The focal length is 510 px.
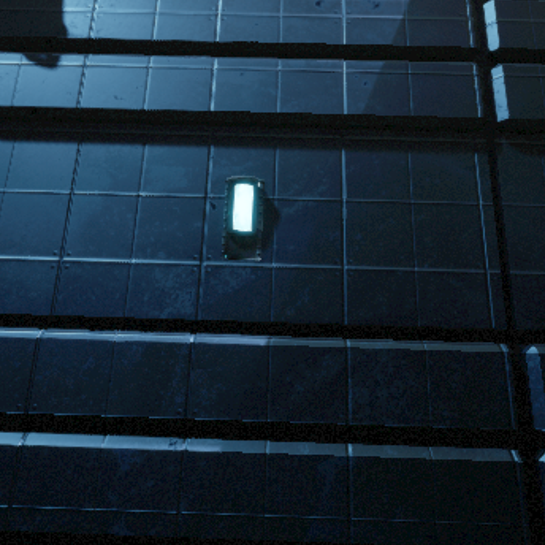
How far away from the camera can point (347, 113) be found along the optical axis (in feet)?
18.0

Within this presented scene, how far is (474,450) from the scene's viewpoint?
196 inches

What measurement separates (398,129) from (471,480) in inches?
140

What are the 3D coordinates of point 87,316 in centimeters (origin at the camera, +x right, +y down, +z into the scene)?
(-190, 41, 535)

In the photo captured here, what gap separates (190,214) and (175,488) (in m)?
2.61

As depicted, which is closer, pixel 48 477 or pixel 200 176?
pixel 48 477

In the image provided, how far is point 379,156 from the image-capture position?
18.4 feet

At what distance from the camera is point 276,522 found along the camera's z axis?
4844mm

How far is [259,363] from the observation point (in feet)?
16.6

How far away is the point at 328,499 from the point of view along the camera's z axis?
16.0 ft

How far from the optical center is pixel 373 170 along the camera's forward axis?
18.3 ft

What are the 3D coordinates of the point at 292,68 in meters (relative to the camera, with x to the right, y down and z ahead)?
(0.23, -2.36, 5.57)

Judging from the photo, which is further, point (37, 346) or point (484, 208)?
point (484, 208)

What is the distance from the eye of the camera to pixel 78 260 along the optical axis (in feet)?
17.9

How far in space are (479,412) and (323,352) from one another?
1522mm

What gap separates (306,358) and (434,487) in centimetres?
156

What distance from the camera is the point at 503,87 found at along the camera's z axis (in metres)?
5.53

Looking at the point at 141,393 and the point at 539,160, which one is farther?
the point at 539,160

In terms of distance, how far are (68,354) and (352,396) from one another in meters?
2.74

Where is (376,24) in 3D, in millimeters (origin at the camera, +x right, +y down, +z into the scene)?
(1241, -2963, 5666)

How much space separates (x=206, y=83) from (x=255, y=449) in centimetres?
385
